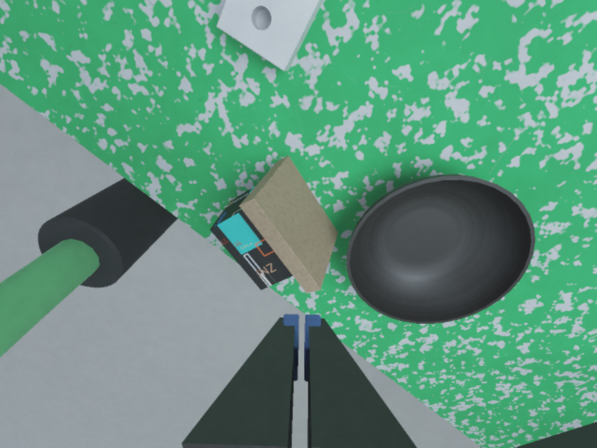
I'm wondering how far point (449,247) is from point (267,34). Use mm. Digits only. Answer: 239
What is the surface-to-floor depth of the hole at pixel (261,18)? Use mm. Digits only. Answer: 14
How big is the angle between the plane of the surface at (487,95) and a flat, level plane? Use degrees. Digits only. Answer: 0
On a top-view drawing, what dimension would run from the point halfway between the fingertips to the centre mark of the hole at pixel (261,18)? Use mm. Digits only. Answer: 122
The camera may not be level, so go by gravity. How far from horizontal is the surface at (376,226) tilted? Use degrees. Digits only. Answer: 32
